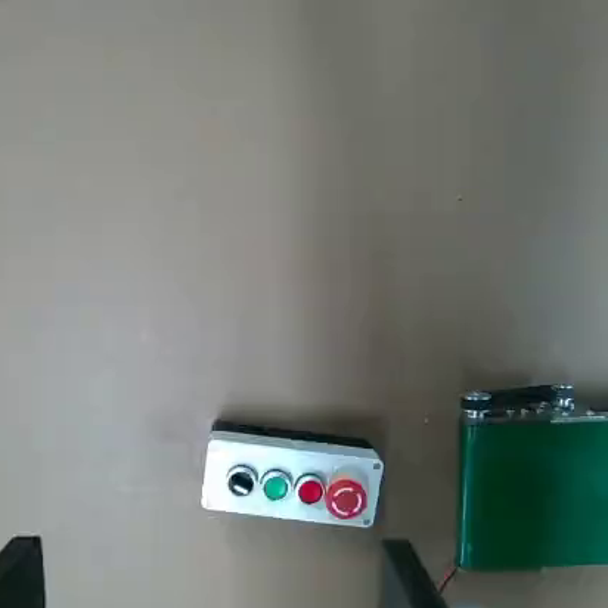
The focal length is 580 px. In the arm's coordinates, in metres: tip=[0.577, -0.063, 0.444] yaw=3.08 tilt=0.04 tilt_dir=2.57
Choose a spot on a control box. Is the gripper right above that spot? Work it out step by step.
Control box: pixel (292, 483)
Spot straight below the gripper: (231, 349)
Error right in the image ~ 0.058 m
Error up in the image ~ -0.121 m
Image right, in the arm's axes = (cos(yaw), sin(yaw)) = (cos(3.08), sin(3.08)) = (-0.998, 0.062)
Image up, in the arm's axes = (-sin(yaw), cos(yaw)) = (-0.062, -0.998)
Move = error right * image right + error up * image up = 0.058 * (-0.998, 0.062) + (-0.121) * (-0.062, -0.998) = (-0.050, 0.124) m
New position = tip + move = (0.577, -0.063) + (-0.050, 0.124) = (0.527, 0.061) m
Distance to move = sqrt((-0.050)**2 + 0.124**2) = 0.134 m
Lined up (within 0.02 m)? 0.134 >= 0.02, so no
